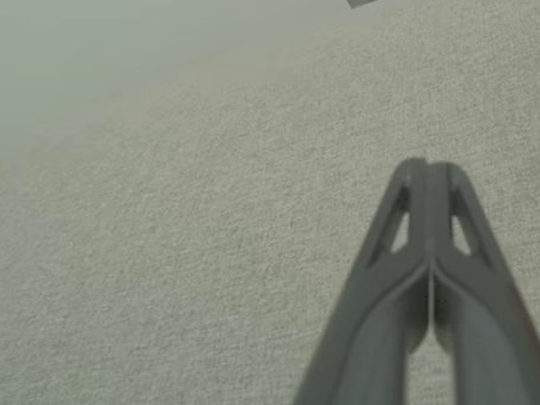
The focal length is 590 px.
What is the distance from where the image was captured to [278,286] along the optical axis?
0.844ft

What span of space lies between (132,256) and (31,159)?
0.24 meters

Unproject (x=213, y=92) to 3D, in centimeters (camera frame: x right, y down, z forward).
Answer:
(-3.9, -7.9, 43.7)

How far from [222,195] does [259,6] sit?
0.52m

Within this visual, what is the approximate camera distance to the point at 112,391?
273mm

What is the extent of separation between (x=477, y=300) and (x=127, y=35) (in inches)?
33.37

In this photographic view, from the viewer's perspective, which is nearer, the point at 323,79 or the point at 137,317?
the point at 137,317

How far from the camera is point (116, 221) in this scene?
0.36 m

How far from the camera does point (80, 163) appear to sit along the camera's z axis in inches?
18.08

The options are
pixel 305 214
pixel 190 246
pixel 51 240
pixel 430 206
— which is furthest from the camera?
pixel 51 240

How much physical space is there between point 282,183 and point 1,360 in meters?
0.16

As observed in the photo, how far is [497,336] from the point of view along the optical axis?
2.59 inches

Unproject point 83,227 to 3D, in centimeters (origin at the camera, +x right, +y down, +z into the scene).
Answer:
(-10.6, 1.3, 38.3)

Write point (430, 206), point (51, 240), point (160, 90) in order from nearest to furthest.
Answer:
1. point (430, 206)
2. point (51, 240)
3. point (160, 90)

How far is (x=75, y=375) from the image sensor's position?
0.961 feet

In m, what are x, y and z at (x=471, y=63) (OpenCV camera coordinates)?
(0.103, -0.071, 0.287)

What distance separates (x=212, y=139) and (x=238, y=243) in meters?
0.10

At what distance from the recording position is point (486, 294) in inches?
2.78

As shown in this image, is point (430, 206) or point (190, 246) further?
point (190, 246)

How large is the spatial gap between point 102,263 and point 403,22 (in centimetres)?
22.6

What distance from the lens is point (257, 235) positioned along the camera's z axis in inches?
11.24

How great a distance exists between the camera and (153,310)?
293 mm

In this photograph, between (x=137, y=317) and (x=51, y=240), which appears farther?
(x=51, y=240)
